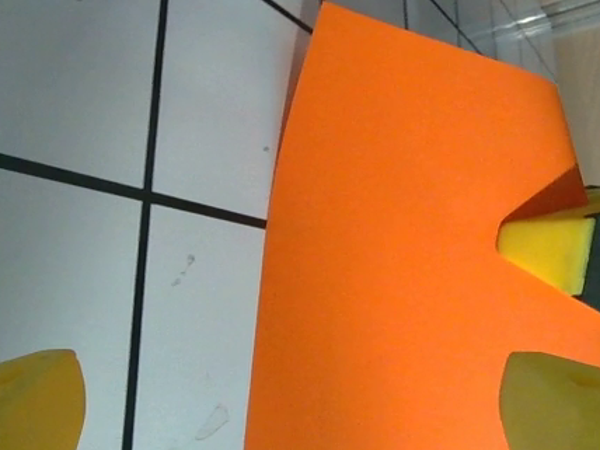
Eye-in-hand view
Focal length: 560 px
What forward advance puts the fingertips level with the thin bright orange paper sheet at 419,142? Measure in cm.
15.6 cm
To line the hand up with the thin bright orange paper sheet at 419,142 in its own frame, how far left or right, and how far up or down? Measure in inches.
right by 2.3 in, down by 0.9 in
